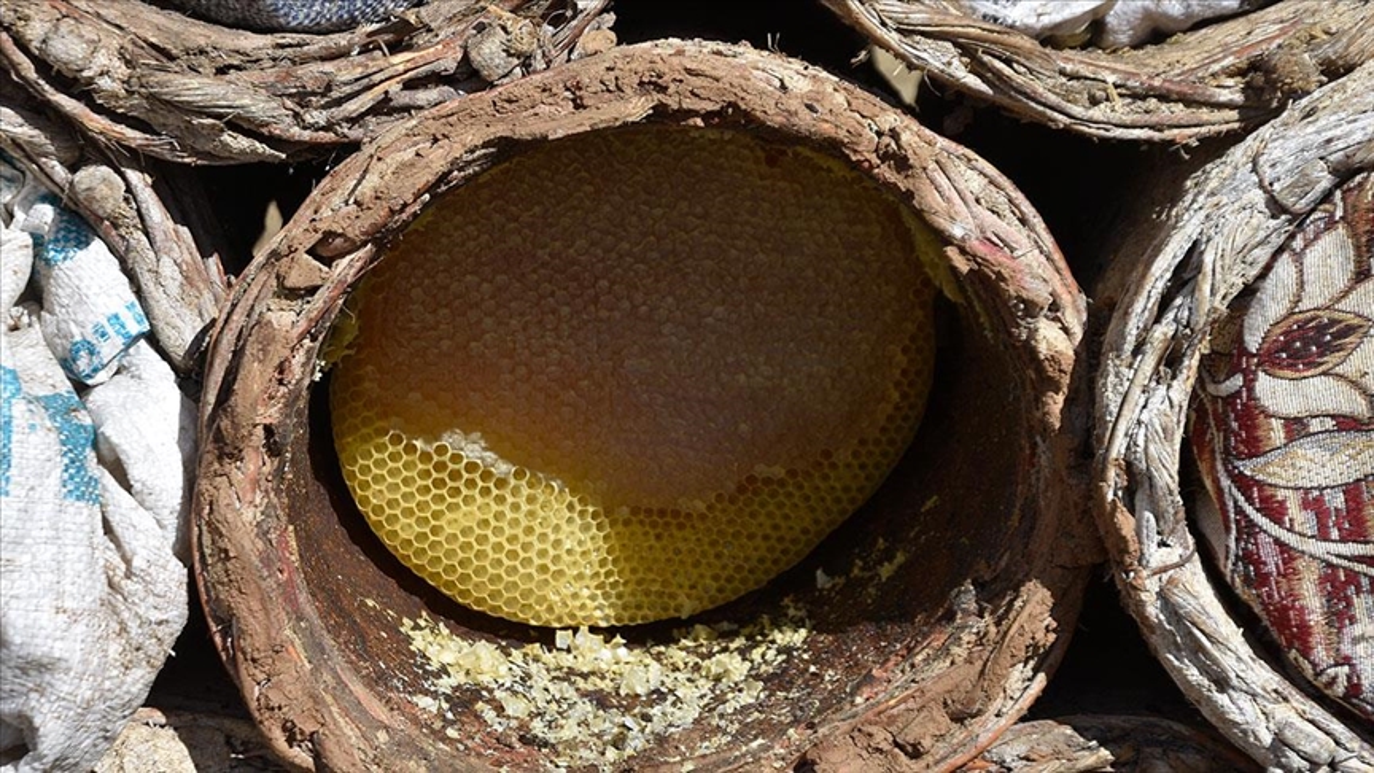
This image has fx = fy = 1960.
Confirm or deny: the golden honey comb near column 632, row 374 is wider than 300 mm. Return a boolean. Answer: False
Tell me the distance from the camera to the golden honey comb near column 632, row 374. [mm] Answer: 595 mm.
